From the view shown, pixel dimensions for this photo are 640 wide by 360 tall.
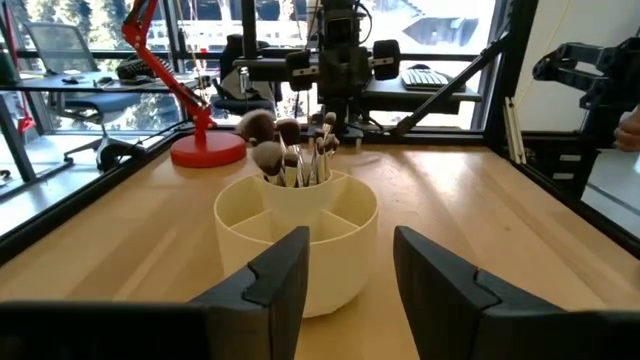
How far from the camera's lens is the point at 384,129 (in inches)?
30.97

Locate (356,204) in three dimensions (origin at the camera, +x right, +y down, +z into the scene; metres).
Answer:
(0.036, 0.024, 0.355)

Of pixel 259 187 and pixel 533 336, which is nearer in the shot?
pixel 533 336

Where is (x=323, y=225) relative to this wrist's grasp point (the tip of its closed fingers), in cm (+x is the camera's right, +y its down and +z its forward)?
(-1.0, 2.0, 18.4)

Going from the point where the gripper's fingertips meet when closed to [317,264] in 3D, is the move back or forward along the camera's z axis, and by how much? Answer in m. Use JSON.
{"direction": "forward", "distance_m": 0.146}

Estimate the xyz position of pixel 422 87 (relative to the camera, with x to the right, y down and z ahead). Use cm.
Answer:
(32.0, -30.7, 104.3)

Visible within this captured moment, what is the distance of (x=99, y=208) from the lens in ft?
1.55

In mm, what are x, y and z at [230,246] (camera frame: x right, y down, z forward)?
(-76, 53, 267)

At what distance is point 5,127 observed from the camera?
236.7 cm

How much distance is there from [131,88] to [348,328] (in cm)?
204.6

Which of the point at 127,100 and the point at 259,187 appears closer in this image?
the point at 259,187

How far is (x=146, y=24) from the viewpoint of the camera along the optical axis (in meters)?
0.63

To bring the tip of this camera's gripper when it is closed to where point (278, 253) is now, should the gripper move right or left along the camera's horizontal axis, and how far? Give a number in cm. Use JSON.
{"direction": "left", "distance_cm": 2.1}

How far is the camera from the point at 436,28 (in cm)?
321.3

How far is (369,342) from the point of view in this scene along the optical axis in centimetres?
27.2

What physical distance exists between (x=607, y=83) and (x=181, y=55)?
336.6 cm

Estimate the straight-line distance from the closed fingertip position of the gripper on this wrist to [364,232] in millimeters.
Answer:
166

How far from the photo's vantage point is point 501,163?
66.7cm

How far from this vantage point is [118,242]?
398 mm

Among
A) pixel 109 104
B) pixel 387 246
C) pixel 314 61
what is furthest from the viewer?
pixel 109 104

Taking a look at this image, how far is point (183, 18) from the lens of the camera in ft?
9.90

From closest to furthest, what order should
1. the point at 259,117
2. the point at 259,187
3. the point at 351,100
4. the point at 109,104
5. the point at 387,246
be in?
the point at 259,117
the point at 259,187
the point at 387,246
the point at 351,100
the point at 109,104

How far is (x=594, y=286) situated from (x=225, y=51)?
298.1 cm

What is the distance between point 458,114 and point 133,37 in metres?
0.89

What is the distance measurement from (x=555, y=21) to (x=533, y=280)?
0.63m

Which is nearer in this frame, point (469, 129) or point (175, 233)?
point (175, 233)

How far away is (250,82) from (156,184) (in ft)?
2.20
